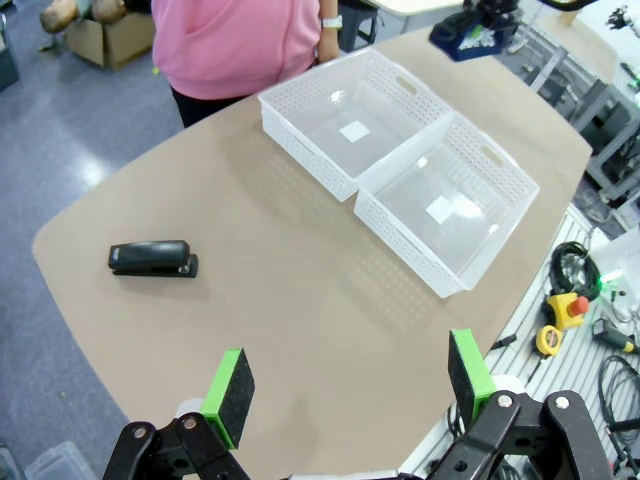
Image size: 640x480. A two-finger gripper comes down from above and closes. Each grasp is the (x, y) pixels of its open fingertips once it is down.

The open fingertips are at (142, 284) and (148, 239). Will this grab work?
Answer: Yes

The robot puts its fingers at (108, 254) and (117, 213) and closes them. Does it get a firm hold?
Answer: No

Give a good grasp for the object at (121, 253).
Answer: [[148, 284], [152, 239]]

